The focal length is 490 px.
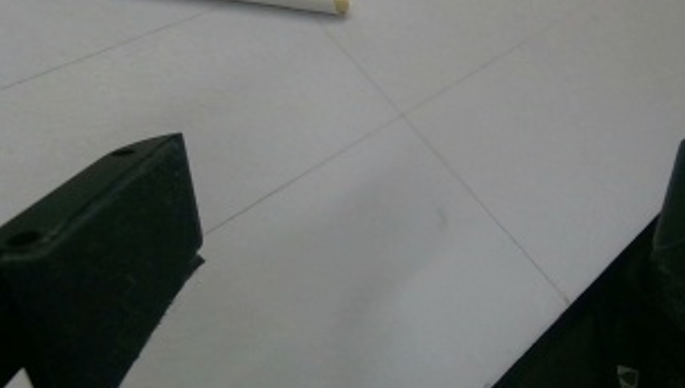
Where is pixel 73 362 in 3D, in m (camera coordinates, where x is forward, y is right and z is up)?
(0.067, -0.035, -0.022)

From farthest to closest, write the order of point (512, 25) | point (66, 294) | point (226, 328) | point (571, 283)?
point (512, 25), point (571, 283), point (226, 328), point (66, 294)

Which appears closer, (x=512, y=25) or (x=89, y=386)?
(x=89, y=386)

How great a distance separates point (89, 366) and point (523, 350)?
0.15m

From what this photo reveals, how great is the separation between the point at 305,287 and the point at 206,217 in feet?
0.15

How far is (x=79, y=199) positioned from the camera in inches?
2.79

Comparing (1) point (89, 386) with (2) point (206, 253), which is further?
(2) point (206, 253)

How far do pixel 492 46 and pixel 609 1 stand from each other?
9.6 cm

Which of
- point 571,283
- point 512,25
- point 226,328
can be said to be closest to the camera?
point 226,328

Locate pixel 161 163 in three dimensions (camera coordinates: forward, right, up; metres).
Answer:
(0.083, -0.029, 0.005)

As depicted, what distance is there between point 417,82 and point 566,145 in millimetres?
78

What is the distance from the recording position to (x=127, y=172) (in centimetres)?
7.7

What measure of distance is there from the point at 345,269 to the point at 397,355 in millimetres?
36

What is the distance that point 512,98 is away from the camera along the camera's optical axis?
9.19 inches

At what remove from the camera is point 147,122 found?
7.93 inches

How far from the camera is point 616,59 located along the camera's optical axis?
256 millimetres

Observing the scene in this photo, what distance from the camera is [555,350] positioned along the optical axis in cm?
21.3

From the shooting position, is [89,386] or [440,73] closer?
[89,386]

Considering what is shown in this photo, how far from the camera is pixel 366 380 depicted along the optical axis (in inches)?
6.61

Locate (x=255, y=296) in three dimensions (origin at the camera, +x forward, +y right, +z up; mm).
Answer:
(176, -30, -36)

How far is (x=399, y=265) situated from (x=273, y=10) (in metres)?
0.14

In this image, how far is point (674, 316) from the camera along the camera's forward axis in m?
0.22

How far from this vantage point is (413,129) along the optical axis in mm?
217
